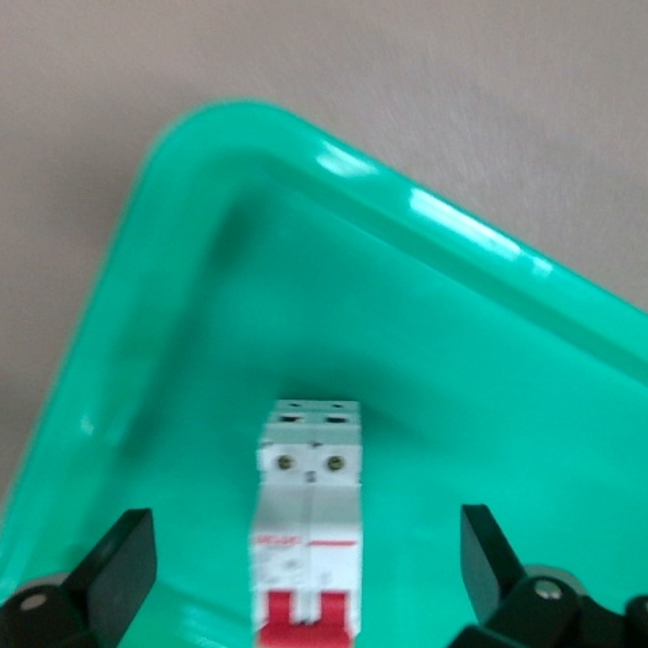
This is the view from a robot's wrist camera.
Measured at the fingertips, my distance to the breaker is 0.8 cm.
